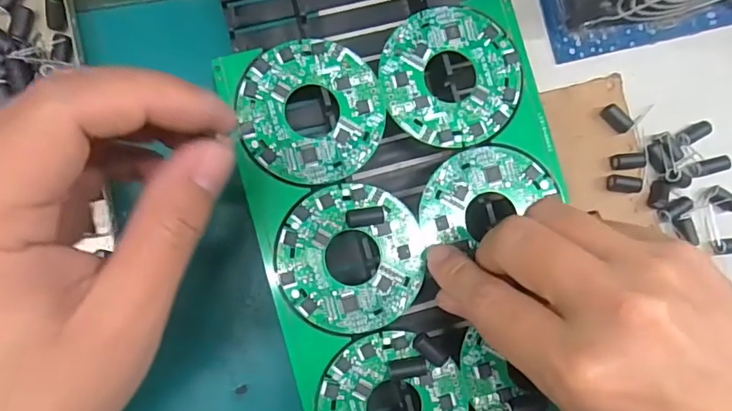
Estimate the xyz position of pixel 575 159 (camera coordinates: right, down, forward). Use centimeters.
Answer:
(11.8, -2.6, 29.1)

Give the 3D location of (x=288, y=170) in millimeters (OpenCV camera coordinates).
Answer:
(-36, -16, 241)

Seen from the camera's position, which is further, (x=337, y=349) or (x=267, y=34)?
(x=267, y=34)

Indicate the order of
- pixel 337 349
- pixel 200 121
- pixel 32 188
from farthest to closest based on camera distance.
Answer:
1. pixel 337 349
2. pixel 200 121
3. pixel 32 188

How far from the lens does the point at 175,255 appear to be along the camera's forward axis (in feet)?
0.523

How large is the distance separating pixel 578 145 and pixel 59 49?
10.95 inches

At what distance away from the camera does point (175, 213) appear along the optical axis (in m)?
0.157

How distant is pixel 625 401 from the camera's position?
0.162 meters

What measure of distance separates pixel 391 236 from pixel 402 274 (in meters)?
0.019

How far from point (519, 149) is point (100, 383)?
0.654ft

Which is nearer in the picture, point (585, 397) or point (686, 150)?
point (585, 397)

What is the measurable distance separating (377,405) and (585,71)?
22.0 cm

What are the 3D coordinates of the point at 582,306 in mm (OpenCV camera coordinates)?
(72, 34, 172)

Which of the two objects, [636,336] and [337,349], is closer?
[636,336]

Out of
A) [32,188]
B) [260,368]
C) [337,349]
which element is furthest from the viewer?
[260,368]

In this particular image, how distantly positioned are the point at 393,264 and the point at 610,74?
0.174 metres

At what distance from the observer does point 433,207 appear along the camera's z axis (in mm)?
247

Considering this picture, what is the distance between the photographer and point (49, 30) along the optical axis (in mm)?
263

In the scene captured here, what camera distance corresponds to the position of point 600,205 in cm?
29.1

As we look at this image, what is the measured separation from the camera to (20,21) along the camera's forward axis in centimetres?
25.9

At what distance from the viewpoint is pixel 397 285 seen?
0.792 ft

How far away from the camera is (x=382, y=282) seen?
0.241m

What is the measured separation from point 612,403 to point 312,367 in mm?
125
